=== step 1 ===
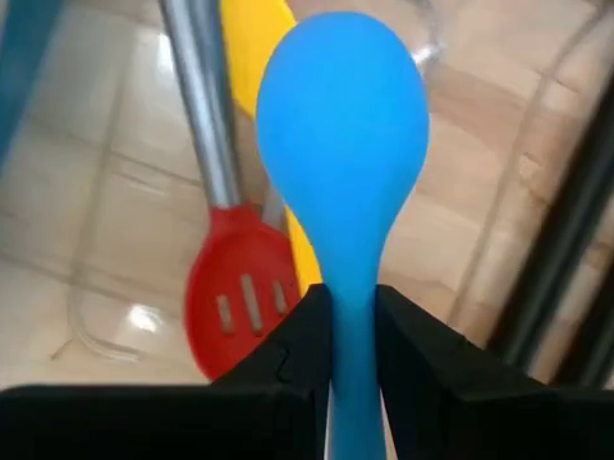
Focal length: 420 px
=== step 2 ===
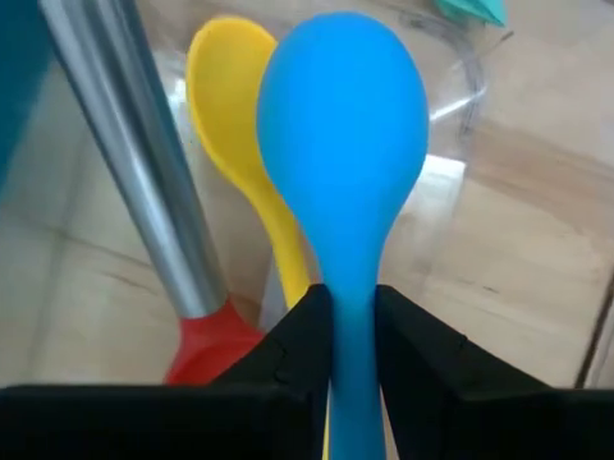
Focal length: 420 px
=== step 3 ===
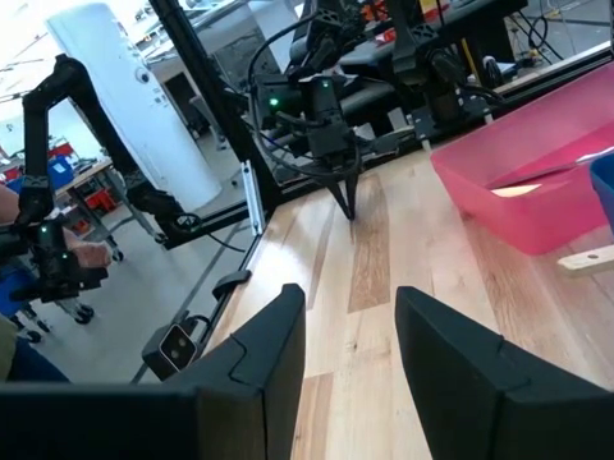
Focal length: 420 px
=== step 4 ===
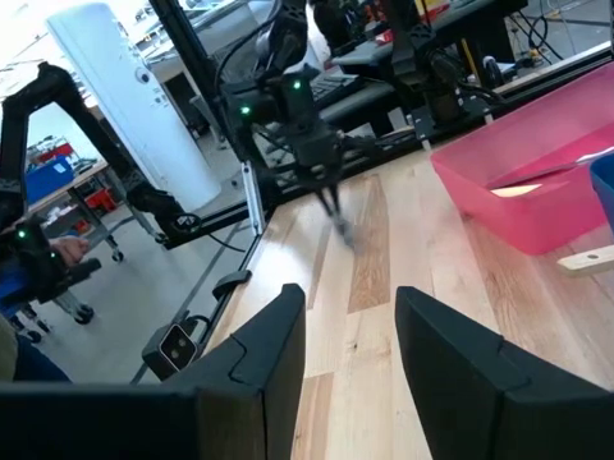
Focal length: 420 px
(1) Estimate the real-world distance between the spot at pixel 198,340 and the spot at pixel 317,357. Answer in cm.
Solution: 18.7cm
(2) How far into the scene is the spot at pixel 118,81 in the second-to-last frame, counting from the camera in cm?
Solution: 436.8cm
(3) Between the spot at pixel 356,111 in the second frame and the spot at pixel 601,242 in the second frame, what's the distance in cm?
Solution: 14.8cm
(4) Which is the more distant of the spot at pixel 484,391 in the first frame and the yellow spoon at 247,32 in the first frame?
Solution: The yellow spoon at 247,32 in the first frame
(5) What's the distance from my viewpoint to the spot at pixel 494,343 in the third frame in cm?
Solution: 7.2cm
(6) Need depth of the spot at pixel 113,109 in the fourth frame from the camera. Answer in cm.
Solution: 407.7cm
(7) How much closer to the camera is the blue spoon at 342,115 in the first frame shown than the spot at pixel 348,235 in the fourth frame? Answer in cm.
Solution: 47.6cm
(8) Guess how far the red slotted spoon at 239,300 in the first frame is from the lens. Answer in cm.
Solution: 20.8cm
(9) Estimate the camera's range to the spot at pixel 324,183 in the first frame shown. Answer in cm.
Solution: 10.3cm
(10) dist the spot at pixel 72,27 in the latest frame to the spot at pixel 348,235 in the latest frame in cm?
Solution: 431.6cm
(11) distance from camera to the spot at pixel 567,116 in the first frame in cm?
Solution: 23.4cm
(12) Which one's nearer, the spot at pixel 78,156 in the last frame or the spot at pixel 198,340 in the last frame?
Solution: The spot at pixel 198,340 in the last frame
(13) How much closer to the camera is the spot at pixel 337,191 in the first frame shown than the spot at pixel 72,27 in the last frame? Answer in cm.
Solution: 369.4cm
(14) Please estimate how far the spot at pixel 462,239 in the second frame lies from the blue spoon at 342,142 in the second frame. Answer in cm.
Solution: 10.0cm
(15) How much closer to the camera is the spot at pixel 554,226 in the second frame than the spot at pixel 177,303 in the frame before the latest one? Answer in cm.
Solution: 275.5cm
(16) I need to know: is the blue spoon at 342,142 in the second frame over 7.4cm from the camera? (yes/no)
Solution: Yes
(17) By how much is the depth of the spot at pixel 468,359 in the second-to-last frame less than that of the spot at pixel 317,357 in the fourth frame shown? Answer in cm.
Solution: 31.8cm
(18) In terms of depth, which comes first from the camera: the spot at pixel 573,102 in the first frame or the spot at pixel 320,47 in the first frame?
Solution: The spot at pixel 320,47 in the first frame
